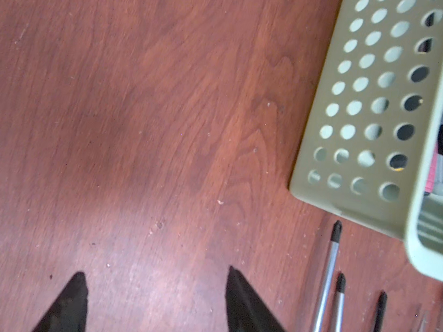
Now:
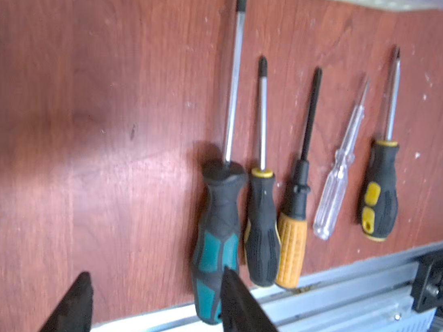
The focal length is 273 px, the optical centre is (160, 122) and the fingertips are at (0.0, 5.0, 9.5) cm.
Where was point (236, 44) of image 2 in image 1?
[327, 264]
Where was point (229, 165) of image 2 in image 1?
out of view
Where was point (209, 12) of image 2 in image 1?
[307, 231]
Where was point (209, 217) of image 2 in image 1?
out of view
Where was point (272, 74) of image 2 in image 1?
[347, 290]
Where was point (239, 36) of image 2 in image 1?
[332, 259]
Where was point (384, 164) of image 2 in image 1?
out of view
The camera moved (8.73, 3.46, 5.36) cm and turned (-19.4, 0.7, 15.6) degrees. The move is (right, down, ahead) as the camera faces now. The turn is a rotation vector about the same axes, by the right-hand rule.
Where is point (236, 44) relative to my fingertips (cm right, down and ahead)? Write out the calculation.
In image 1: (327, 264)
Lens distortion: small
With the camera's turn undone = (327, 264) rotated by (19.4, -0.7, -15.6) degrees = (327, 118)
Disparity in x = 327 - 236 = 91 px
Pixels from centre = 327 - 160 = 167 px
Depth = (focal length × move right - pixels from centre × move ahead) / disparity = (273 × 8.73 - 167 × 5.36) / 91 = (2383.29 - 895.12) / 91 = 1488.17 / 91 = 16.4 cm
Right of the camera ≈ 4.6 cm
Down from the camera ≈ -4.4 cm
From the fingertips = (right, down, depth) - fingertips = (4.6, -4.4, 16.4) - (0.0, 5.0, 9.5) = (4.6, -9.4, 6.9) cm
Would the fingertips close on that exact spot? no
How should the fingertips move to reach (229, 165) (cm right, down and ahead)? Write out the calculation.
In image 1: out of view, so can't triangulate
Depth by eye ≈ 17.6 cm
Right of the camera ≈ 4.5 cm
Down from the camera ≈ 2.6 cm
From the fingertips = (right, down, depth) - fingertips = (4.5, 2.6, 17.6) - (0.0, 5.0, 9.5) = (4.5, -2.4, 8.1) cm
Would the fingertips close on that exact spot? no
